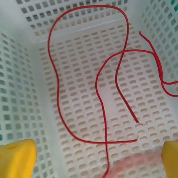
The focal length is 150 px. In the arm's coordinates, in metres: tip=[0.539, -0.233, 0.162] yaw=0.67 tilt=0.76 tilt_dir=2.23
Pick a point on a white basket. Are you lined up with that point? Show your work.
White basket: at (6, 75)
Where the gripper would land if lowered vertically: (97, 144)
Offset right in the picture ≈ -0.112 m
Offset up in the picture ≈ 0.080 m
Picture right, in the arm's axes = (cos(yaw), sin(yaw)) = (cos(0.67), sin(0.67)) = (0.784, 0.621)
Picture up, in the arm's axes = (-sin(yaw), cos(yaw)) = (-0.621, 0.784)
Move = offset right · picture right + offset up · picture up = -0.112 · (0.784, 0.621) + 0.080 · (-0.621, 0.784) = (-0.137, -0.007) m
Goal = tip + move = (0.539, -0.233) + (-0.137, -0.007) = (0.402, -0.240) m
Distance to move = √((-0.137)² + (-0.007)²) = 0.137 m
Lined up (within 0.02 m)? 0.137 ≥ 0.02, so no
